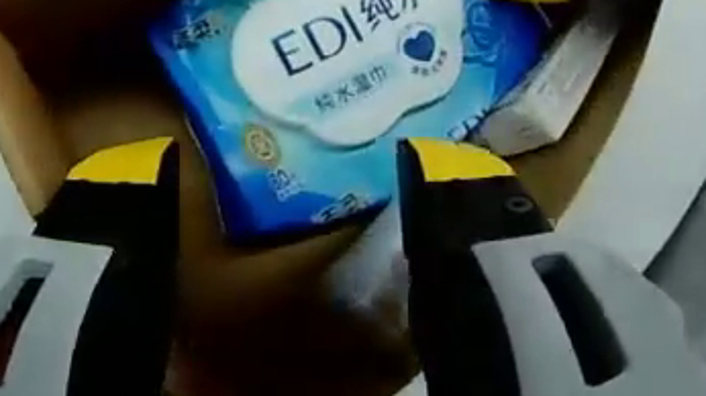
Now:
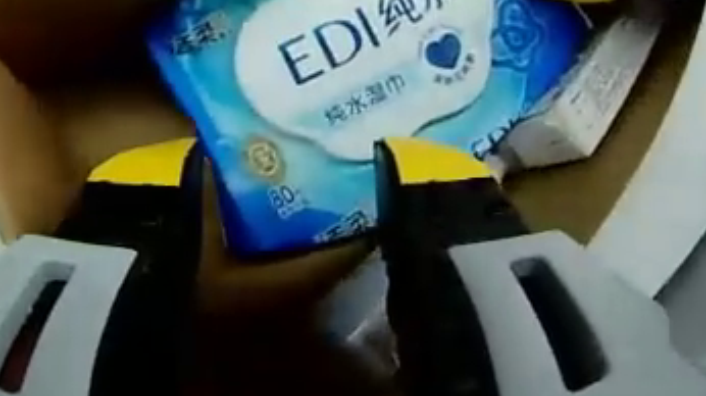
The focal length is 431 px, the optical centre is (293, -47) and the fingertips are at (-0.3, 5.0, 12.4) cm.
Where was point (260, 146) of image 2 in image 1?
[256, 133]
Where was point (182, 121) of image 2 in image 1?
[180, 110]
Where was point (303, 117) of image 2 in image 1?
[295, 105]
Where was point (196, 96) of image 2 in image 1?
[196, 86]
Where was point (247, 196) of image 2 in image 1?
[247, 180]
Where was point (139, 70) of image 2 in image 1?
[142, 61]
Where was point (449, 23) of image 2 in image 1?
[424, 21]
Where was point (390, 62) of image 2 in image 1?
[373, 55]
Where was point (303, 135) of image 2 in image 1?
[295, 122]
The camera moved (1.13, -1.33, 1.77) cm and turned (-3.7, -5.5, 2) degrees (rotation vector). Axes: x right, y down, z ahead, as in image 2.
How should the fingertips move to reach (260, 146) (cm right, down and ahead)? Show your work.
Same point in image 1: (256, 133)
Lens distortion: too large to triangulate
Depth by eye ≈ 13.7 cm
Right of the camera ≈ -1.2 cm
Down from the camera ≈ 6.6 cm
Offset = (right, down, depth) − fingertips = (-1.2, 6.6, 13.7) − (-0.3, 5.0, 12.4) = (-0.9, 1.6, 1.3) cm
Would the fingertips close on that exact spot? maybe
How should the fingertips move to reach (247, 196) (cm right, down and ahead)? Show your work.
Same point in image 1: (247, 180)
Lens distortion: too large to triangulate
Depth by eye ≈ 13.1 cm
Right of the camera ≈ -1.6 cm
Down from the camera ≈ 8.4 cm
Offset = (right, down, depth) − fingertips = (-1.6, 8.4, 13.1) − (-0.3, 5.0, 12.4) = (-1.3, 3.4, 0.7) cm
Would the fingertips close on that exact spot? no
